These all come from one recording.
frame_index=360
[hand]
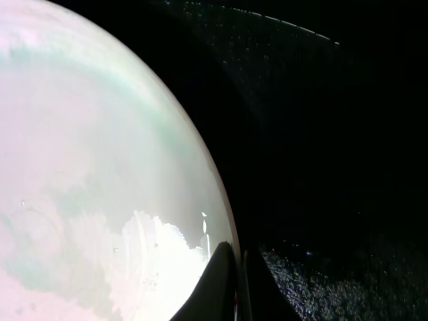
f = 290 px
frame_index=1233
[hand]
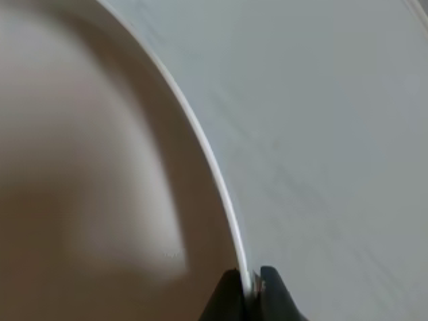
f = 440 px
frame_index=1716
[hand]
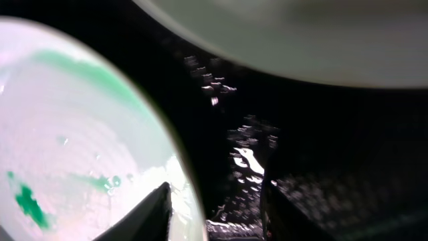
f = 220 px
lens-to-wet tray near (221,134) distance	10.0 cm
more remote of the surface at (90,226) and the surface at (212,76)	the surface at (90,226)
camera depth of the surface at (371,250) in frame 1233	54.5 cm
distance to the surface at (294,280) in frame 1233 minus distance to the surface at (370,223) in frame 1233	8.4 cm
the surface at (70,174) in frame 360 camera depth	11.9 cm
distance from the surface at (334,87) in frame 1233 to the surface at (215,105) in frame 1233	12.5 cm
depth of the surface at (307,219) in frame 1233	53.6 cm
